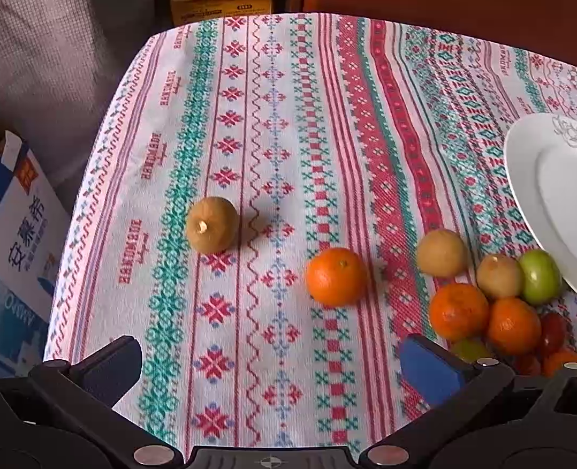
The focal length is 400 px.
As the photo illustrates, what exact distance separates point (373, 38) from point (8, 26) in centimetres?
38.0

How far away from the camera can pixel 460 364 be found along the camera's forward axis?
0.10m

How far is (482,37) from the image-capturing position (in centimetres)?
33.8

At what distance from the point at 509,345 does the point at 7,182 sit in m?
0.46

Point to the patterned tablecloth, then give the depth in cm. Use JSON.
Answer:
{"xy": [325, 114], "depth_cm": 28.5}

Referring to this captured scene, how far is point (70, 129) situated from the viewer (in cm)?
43.7

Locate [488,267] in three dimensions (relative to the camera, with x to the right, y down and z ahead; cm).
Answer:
(11.2, 1.8, 20.2)

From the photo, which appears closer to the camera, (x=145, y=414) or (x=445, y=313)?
(x=145, y=414)

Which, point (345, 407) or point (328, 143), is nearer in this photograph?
point (345, 407)

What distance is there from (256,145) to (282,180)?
0.04 metres

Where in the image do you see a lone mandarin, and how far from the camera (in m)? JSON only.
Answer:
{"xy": [336, 275], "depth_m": 0.188}

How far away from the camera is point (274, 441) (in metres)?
0.16

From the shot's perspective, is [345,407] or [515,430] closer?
[515,430]

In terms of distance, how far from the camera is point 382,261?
22.1 centimetres

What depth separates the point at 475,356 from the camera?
0.17 metres

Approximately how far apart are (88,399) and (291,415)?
0.378ft

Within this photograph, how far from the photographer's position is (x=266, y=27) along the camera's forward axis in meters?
0.32

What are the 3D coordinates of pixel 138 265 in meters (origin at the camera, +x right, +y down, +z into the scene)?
(-0.081, 0.017, 0.205)

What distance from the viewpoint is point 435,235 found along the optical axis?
20.5 cm

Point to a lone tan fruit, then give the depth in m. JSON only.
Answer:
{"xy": [213, 224], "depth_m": 0.199}
